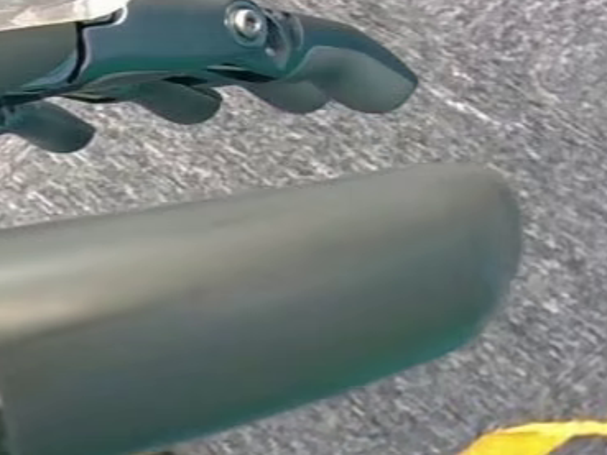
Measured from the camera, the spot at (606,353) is 68.3 cm away.
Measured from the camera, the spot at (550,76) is 70.7 cm away.
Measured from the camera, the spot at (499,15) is 71.3 cm away.
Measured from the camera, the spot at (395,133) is 70.4 cm away.
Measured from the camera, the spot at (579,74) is 70.6 cm away.
